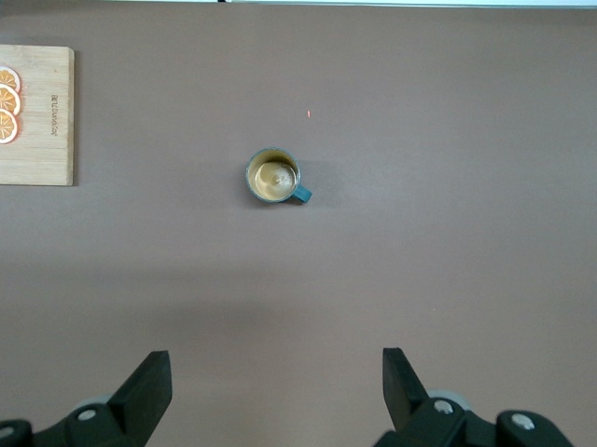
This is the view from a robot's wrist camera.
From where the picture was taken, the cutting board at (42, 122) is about 24 inches away.
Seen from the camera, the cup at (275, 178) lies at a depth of 25 inches.
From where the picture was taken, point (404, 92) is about 25 inches away.
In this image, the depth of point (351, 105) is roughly 25 inches.
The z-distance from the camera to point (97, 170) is 25 inches.
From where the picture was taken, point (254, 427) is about 25 inches away.
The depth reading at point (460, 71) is 25 inches.
